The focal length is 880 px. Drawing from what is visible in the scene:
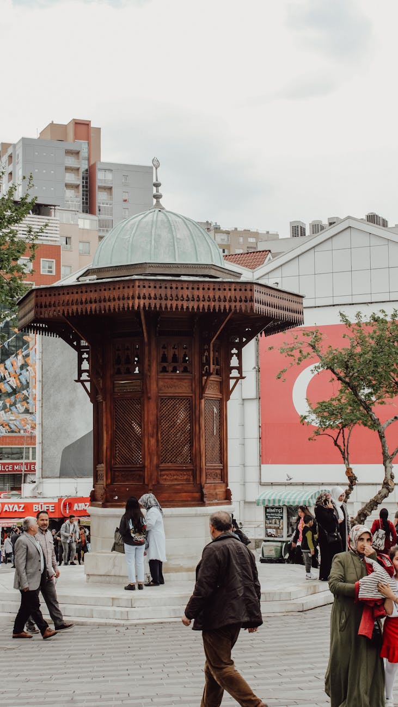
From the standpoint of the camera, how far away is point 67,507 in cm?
3838

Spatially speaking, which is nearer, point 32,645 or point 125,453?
point 32,645

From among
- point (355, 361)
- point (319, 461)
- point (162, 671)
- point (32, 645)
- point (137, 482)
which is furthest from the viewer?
point (319, 461)

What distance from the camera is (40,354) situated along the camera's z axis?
41781mm

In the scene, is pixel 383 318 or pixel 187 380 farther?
pixel 383 318

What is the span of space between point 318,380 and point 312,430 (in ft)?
6.18

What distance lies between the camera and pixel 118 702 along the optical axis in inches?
300

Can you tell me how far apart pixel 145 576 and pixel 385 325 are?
11.1 m

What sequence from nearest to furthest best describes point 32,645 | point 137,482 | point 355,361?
point 32,645 < point 137,482 < point 355,361

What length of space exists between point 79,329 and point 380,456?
18392 millimetres

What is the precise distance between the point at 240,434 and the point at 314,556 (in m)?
16.0

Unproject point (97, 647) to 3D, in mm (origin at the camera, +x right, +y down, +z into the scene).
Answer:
(-1190, 3458, 10289)

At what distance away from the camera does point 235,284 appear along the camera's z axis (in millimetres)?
14531

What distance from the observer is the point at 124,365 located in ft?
50.4

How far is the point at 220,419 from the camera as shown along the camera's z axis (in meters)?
16.0

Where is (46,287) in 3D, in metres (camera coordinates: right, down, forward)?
(-2.54, -1.09, 14.61)

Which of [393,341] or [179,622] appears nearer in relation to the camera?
[179,622]

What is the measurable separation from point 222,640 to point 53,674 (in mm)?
2840

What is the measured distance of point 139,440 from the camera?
15.0 metres

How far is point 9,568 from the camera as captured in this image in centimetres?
2716

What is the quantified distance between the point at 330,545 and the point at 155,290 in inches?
206

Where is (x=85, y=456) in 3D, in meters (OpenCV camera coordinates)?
(-5.46, 4.95, 42.00)

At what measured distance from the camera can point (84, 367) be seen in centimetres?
3472
